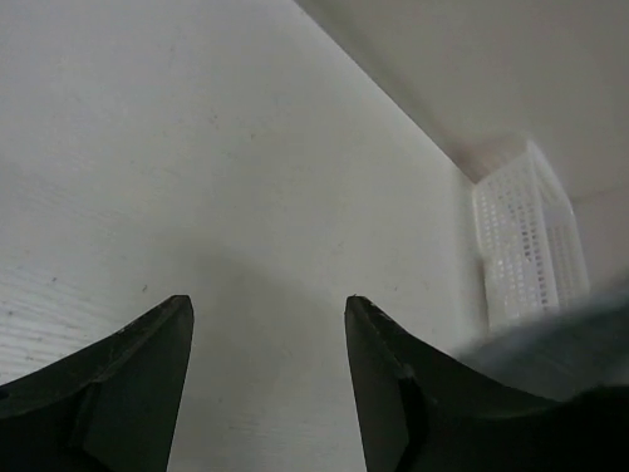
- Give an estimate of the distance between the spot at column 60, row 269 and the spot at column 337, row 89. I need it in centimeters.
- 38.1 cm
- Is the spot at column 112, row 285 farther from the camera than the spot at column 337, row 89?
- no
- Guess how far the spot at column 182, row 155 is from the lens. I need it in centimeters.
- 34.7 cm
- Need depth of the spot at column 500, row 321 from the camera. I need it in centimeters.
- 70.0 cm
